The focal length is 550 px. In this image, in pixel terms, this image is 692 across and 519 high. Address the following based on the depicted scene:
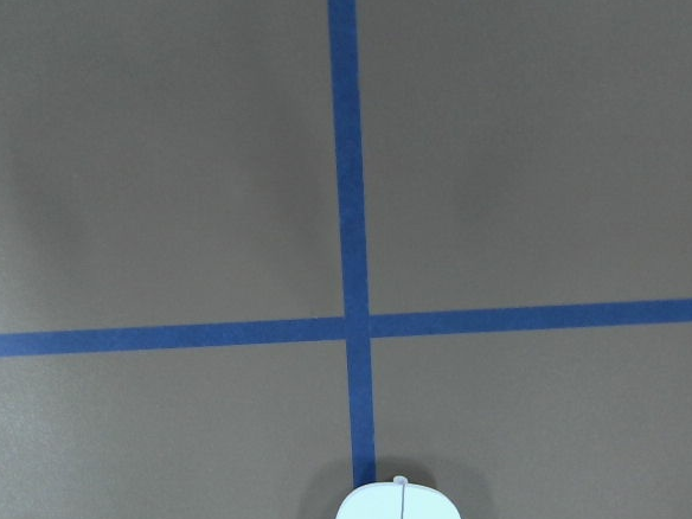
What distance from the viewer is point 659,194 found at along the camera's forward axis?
0.683 ft

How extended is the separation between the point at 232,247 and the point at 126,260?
0.042 m

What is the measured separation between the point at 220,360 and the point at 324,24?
0.135m

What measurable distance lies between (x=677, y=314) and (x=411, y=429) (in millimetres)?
116

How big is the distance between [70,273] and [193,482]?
4.05 inches

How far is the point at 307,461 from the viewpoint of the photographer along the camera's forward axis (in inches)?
9.23

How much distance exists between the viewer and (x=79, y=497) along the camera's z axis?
0.785ft

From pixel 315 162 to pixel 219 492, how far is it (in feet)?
0.484

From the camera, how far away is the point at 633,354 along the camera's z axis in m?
0.223

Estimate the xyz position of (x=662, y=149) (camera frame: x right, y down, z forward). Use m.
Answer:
(0.118, -0.041, 0.204)

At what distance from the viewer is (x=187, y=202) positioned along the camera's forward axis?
0.684ft

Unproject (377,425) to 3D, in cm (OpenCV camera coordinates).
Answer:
(1.3, 7.0, 23.1)

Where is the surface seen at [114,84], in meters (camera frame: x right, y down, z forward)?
(-0.084, -0.063, 0.199)

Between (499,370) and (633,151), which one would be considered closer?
(633,151)

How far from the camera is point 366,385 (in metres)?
0.226

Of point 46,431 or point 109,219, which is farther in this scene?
point 46,431

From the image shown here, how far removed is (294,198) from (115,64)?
0.079m

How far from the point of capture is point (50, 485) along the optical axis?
9.36 inches

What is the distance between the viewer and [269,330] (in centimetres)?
22.1

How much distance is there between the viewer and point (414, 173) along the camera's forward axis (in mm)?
206

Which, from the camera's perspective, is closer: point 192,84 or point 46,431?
point 192,84
